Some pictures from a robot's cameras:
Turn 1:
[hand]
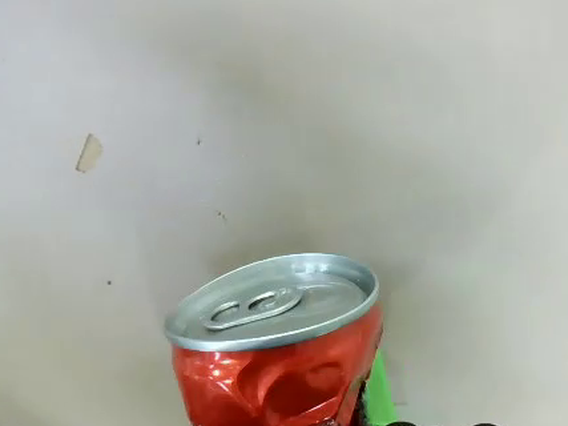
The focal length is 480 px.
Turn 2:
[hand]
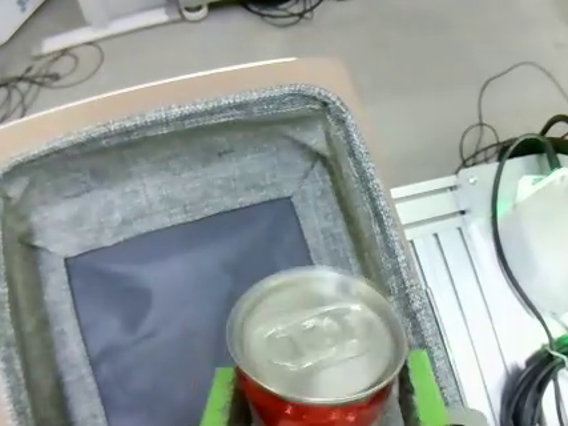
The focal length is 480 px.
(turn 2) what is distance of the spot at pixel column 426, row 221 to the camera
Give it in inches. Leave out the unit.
19.6
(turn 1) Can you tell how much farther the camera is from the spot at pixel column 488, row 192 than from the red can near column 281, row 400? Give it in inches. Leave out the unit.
2.0
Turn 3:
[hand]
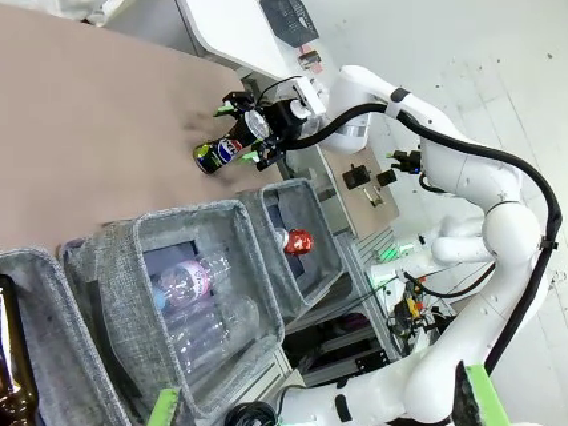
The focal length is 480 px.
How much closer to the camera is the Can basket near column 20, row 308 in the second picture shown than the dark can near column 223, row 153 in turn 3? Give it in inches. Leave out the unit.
22.8
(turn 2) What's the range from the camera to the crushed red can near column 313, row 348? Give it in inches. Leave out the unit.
5.1
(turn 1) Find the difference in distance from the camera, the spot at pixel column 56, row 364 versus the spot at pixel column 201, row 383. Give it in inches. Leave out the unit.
2.0
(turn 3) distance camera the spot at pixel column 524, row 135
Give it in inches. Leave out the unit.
124.9
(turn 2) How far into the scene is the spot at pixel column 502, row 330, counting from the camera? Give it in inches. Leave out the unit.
17.9
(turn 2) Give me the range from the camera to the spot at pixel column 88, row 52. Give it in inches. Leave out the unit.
53.3
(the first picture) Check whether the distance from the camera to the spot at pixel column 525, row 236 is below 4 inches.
no
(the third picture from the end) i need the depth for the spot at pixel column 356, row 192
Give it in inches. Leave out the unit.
6.1
